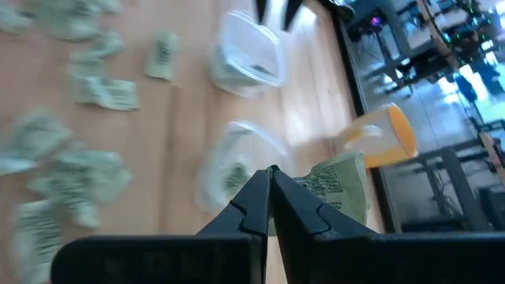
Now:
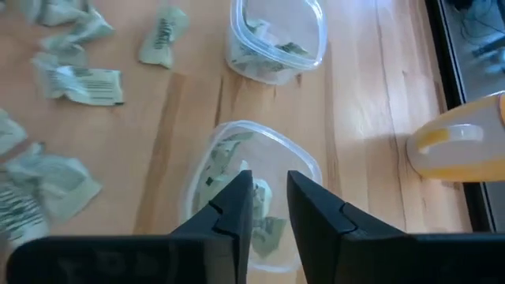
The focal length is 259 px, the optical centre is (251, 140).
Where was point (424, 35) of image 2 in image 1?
[337, 62]
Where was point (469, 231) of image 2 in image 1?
[376, 203]
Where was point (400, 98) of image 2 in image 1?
[327, 109]
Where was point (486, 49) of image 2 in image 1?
[373, 74]
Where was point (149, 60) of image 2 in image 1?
[153, 74]
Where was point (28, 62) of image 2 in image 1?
[56, 72]
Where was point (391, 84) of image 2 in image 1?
[320, 99]
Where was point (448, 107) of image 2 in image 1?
[357, 116]
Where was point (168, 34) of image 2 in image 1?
[167, 53]
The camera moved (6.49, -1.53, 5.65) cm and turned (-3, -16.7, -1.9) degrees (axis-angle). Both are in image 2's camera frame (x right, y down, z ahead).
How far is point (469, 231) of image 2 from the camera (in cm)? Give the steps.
Same point in image 1: (376, 203)
Lens distortion: small
Without the rotation = (376, 203) rotated by (3, 16.7, 1.9) degrees = (483, 207)
Shift in y = 207 − 231 = -24 px
Pixels from centre = 207 − 140 = 67 px
Depth = (focal length × move down − pixels from centre × move ahead) / shift = (259 × (-1.53) − 67 × 5.65) / (-24) = (-396.27 − 378.55) / (-24) = -774.82 / (-24) = 32.3 cm
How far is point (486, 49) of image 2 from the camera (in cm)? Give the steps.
Same point in image 1: (373, 74)
Lens distortion: small
Without the rotation = (373, 74) rotated by (3, 16.7, 1.9) degrees = (490, 49)
Shift in x = 490 − 486 = 4 px, too small to triangulate
Estimated depth ≈ 260.1 cm
